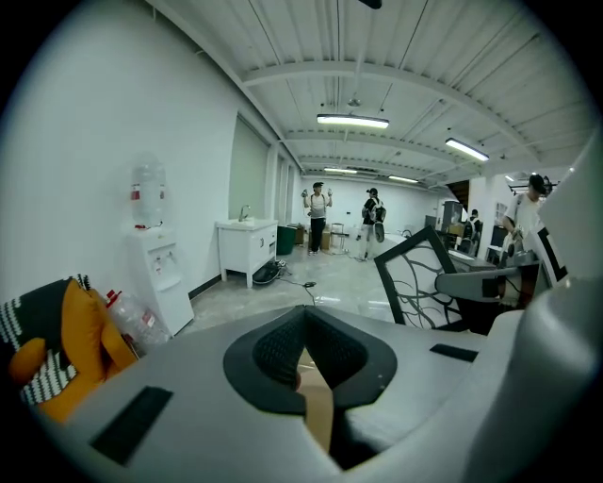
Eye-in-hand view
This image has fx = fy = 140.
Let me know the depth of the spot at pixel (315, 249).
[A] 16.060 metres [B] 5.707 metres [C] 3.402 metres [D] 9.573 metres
[C] 3.402 metres
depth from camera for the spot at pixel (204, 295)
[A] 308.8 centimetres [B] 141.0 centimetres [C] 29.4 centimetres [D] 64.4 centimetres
[B] 141.0 centimetres
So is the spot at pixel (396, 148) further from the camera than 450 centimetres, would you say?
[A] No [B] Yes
[A] No
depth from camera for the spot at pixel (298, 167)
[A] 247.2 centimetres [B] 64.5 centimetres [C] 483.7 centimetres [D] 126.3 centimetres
[C] 483.7 centimetres
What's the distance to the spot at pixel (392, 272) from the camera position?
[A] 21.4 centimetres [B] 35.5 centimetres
[A] 21.4 centimetres
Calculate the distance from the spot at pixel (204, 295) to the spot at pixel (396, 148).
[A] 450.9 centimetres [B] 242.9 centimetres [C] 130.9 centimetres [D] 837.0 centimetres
[A] 450.9 centimetres
